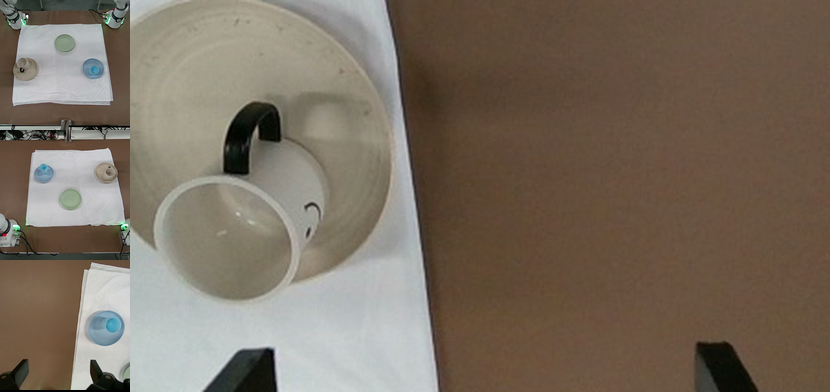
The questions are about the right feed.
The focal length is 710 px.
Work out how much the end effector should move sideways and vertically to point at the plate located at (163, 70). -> Left 25.7 cm, then up 4.0 cm.
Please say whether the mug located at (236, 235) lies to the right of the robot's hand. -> No.
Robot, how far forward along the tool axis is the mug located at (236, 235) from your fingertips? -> 37.8 cm.
